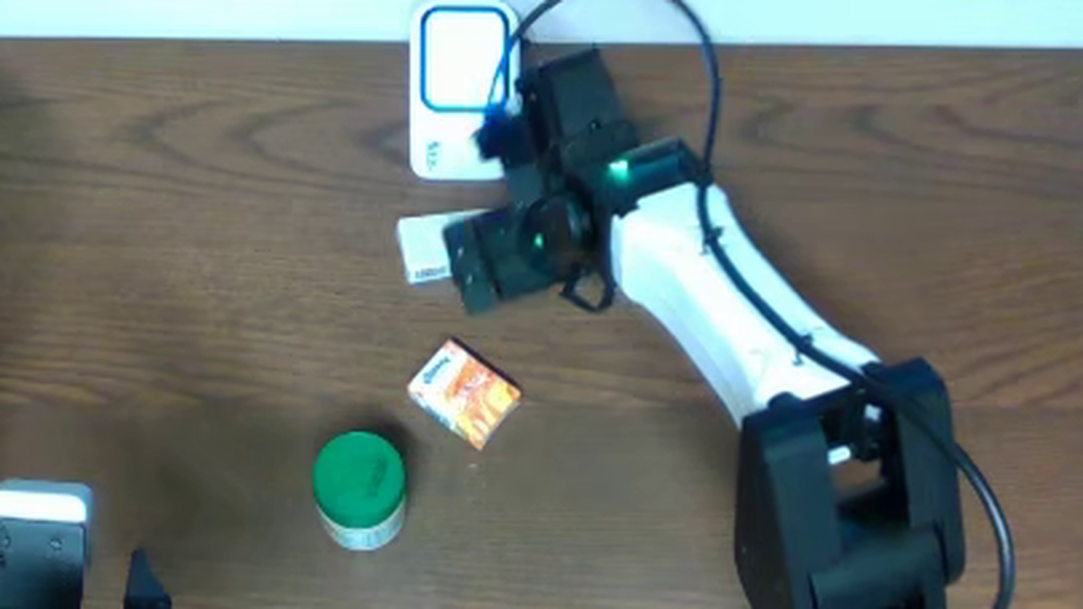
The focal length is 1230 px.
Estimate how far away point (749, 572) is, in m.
0.620
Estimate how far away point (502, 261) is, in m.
0.867
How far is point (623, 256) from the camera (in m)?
0.686
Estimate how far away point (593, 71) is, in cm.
74.8
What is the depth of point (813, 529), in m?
0.559
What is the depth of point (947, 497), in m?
0.570
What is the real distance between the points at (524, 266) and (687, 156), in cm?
19.3
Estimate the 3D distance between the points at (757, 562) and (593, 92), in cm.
31.8
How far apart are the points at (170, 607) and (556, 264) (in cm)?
40.6
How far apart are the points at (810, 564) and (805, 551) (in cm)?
0.8
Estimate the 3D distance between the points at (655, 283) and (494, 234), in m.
0.220
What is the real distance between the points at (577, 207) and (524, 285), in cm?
16.8
